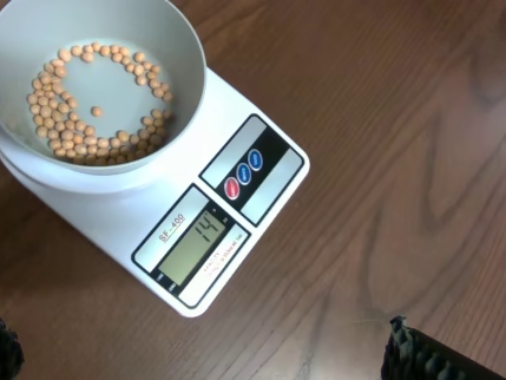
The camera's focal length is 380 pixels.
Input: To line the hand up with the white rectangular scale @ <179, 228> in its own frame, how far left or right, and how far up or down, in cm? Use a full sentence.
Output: Aligning the claw with the white rectangular scale @ <179, 228> in the gripper's frame takes 1.7 centimeters left and 5.2 centimeters down.
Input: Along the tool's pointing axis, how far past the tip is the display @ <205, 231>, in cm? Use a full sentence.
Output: The gripper's remaining advance to be level with the display @ <205, 231> is 16.2 centimeters.
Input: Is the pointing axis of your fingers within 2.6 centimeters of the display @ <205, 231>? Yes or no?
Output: No.
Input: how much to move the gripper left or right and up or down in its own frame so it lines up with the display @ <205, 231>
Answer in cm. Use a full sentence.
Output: To line the gripper up with the display @ <205, 231> in its own frame, it should move 0.1 centimeters right and 5.6 centimeters down.
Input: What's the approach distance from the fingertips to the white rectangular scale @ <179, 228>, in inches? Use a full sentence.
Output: The white rectangular scale @ <179, 228> lies ahead of the gripper tips, along the gripper axis, by 6.2 inches.
